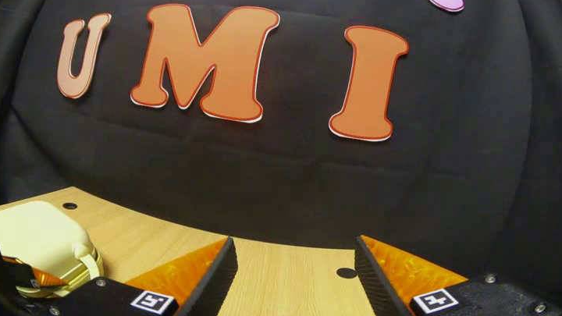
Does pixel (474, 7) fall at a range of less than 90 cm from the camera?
Yep
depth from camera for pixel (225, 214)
65.8 cm
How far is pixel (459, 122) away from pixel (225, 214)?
69.4 cm
